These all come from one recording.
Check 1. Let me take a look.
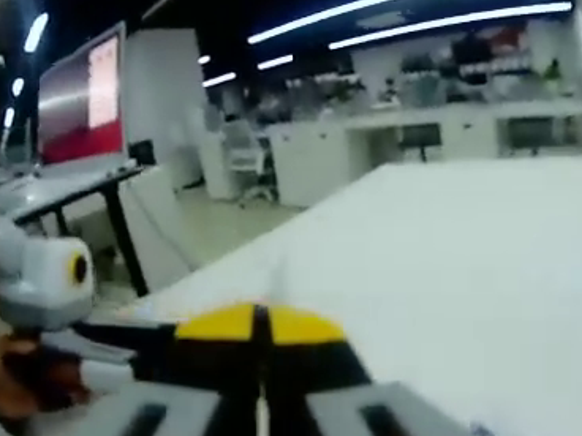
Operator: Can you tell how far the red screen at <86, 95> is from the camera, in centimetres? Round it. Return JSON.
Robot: {"value_cm": 50}
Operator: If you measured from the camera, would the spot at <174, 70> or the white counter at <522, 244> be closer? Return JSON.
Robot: {"value": "white counter at <522, 244>"}
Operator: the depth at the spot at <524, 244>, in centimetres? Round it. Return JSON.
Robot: {"value_cm": 39}
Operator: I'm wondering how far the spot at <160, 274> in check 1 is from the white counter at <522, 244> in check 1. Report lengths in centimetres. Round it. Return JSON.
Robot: {"value_cm": 195}
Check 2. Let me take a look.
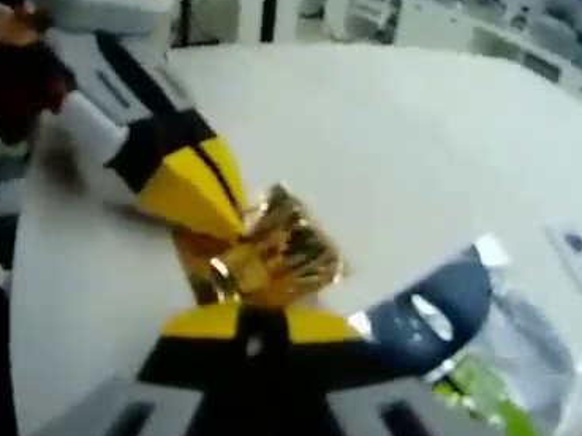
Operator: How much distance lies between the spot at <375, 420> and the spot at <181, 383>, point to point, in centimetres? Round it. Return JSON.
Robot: {"value_cm": 4}
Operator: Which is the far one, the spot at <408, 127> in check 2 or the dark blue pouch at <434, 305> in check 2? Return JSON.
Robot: {"value": "spot at <408, 127> in check 2"}
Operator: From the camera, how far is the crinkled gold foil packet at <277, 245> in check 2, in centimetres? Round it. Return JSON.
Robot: {"value_cm": 15}
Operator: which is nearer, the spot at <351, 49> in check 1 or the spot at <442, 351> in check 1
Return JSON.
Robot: {"value": "spot at <442, 351> in check 1"}
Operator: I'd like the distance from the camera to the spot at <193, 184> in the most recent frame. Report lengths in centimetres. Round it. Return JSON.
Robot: {"value_cm": 14}
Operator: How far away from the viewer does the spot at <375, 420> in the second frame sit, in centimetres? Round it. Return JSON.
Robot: {"value_cm": 6}
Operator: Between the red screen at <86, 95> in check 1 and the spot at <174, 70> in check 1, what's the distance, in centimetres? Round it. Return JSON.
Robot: {"value_cm": 429}
